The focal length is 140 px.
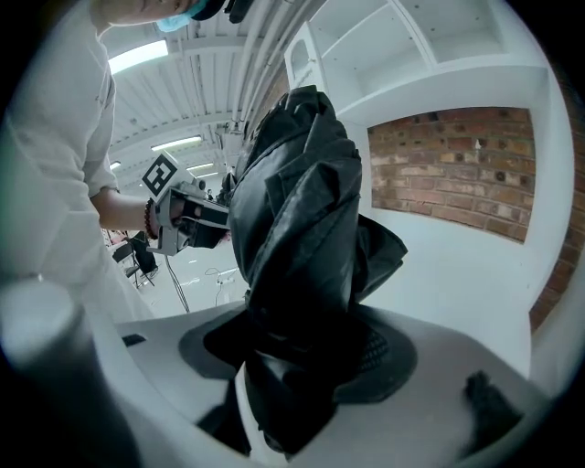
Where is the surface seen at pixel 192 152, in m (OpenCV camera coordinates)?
(-2.713, -2.165, 2.814)

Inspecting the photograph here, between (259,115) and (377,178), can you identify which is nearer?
(377,178)

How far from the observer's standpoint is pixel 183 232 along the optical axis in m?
0.191

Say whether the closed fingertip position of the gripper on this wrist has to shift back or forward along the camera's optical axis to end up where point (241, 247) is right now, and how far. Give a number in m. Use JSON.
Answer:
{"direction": "back", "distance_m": 0.023}

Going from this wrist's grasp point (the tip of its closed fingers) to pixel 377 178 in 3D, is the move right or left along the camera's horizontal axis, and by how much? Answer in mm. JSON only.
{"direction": "right", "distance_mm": 475}

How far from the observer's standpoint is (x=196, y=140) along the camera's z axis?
2339mm

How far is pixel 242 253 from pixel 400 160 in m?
0.809

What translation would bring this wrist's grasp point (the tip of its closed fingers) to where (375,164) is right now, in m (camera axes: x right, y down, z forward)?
(0.461, -0.452, 0.563)

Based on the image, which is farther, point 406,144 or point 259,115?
point 259,115

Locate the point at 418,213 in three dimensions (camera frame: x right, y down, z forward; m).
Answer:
(0.598, -0.101, 0.536)

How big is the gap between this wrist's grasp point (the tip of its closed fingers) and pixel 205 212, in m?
0.171

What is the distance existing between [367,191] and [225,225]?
0.693 meters

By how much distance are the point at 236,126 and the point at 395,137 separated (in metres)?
3.024

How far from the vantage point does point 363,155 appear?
0.578 meters

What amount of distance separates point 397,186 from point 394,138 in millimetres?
250

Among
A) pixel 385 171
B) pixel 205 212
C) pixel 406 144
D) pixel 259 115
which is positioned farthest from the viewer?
pixel 259 115

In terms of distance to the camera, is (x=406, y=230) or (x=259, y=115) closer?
(x=406, y=230)

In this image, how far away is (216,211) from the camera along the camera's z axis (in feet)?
0.614

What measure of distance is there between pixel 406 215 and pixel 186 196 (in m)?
0.763

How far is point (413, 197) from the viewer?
1.766 ft

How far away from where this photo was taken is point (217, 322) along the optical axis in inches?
2.44

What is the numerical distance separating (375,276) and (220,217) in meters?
0.206

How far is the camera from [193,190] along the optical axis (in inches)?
7.67

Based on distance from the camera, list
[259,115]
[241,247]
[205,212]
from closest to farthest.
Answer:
[241,247] < [205,212] < [259,115]

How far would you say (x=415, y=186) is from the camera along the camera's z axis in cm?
51.4

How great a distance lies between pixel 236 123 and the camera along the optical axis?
7.169 ft

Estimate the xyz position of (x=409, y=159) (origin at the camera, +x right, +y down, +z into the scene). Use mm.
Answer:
(541, -356, 496)
